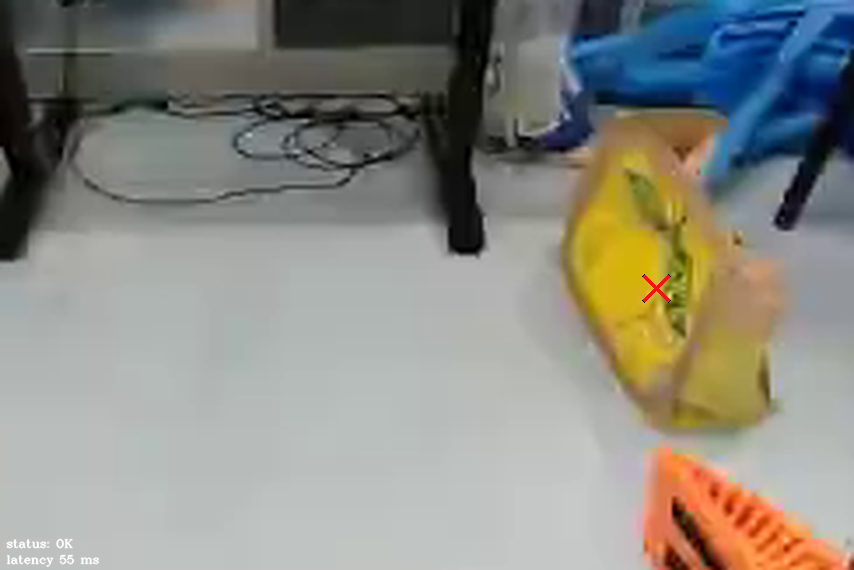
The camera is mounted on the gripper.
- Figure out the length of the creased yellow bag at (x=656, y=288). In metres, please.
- 0.52m
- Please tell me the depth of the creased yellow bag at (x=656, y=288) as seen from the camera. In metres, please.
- 1.31m
